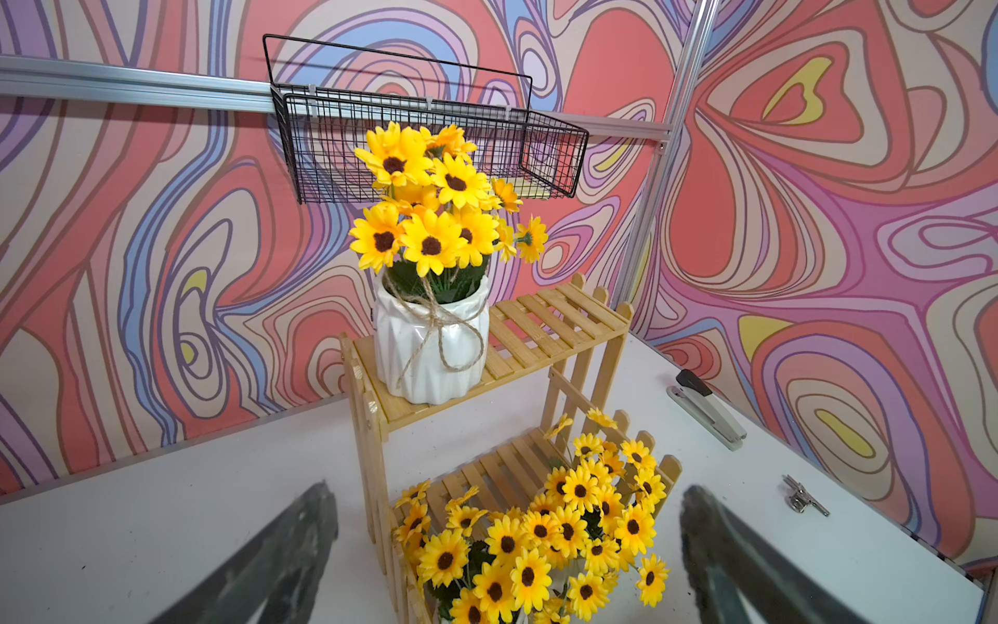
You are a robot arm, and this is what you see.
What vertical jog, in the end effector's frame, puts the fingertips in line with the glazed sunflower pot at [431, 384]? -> 7.4 centimeters down
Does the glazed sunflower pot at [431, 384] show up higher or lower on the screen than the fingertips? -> Higher
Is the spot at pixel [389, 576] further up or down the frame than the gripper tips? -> Down
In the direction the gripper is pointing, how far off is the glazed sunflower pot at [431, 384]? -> Approx. 14.1 centimeters
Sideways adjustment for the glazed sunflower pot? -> 5.1 centimeters left
